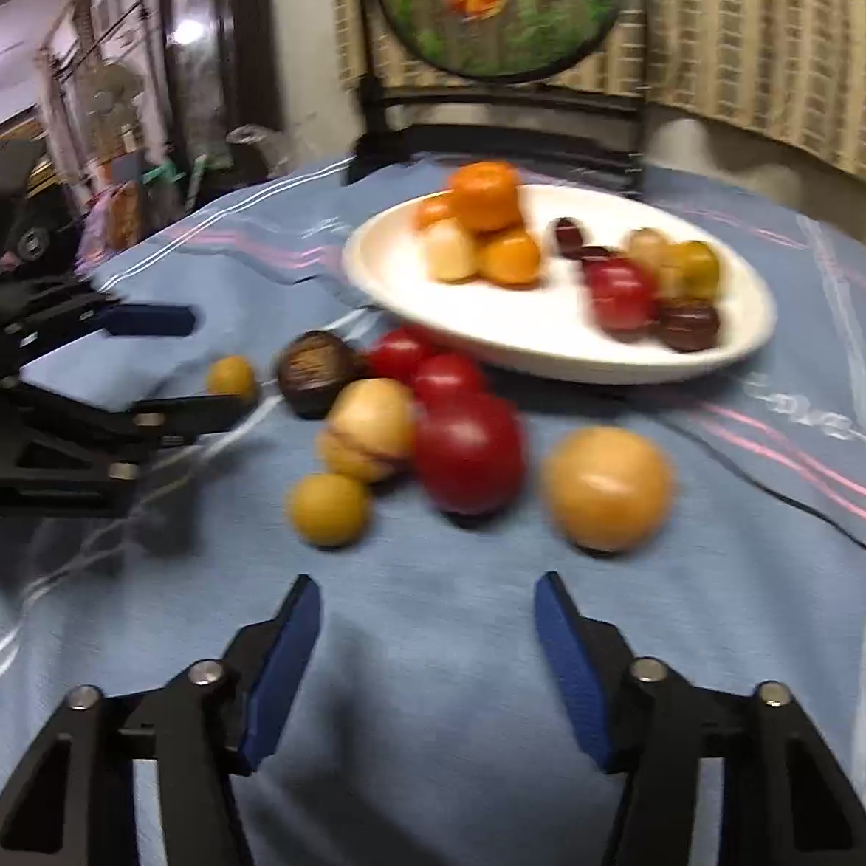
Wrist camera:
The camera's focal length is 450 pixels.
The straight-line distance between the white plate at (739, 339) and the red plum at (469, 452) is 15.4 centimeters.
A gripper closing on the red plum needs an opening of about 3.8 centimeters.
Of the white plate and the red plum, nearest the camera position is the red plum.
